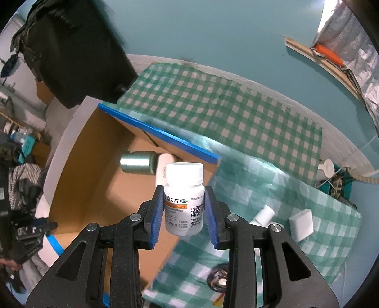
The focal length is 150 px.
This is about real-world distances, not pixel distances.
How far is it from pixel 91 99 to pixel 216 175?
440 mm

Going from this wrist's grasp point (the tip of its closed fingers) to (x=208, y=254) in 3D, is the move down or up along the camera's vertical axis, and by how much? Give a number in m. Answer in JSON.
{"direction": "down", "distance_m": 0.151}

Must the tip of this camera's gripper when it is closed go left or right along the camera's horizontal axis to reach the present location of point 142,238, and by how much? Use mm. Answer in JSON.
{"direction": "left", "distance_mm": 23}

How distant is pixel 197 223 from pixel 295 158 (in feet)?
2.25

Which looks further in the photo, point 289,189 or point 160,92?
point 160,92

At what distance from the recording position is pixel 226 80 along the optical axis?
0.70m

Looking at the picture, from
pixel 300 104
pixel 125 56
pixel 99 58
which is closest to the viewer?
pixel 300 104

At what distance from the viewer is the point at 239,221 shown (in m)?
0.07

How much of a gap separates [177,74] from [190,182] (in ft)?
2.75

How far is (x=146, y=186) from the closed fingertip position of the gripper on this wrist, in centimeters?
16.8

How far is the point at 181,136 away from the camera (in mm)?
294

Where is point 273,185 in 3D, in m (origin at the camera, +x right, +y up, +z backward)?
(0.173, -0.061, -0.237)

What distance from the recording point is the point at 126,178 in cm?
28.9

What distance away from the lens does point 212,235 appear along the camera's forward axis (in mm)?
74

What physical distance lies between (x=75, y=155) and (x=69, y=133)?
0.24m

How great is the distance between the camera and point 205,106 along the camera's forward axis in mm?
693

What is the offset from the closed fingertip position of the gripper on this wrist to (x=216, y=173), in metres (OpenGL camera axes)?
(0.059, 0.000, -0.134)

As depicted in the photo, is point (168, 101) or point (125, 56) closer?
point (168, 101)

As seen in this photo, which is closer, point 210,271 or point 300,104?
point 210,271

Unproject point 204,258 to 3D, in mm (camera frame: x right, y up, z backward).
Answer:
(39, -196, -220)

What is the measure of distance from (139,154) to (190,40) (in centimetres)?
67.0

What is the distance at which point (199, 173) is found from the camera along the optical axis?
107 millimetres

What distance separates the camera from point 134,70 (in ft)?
3.49

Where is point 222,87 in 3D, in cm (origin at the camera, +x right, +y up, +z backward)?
(20.3, 34.2, -69.1)

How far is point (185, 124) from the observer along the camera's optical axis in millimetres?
680

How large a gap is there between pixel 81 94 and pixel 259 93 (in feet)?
3.63

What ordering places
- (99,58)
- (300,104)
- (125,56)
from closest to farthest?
(300,104) < (99,58) < (125,56)
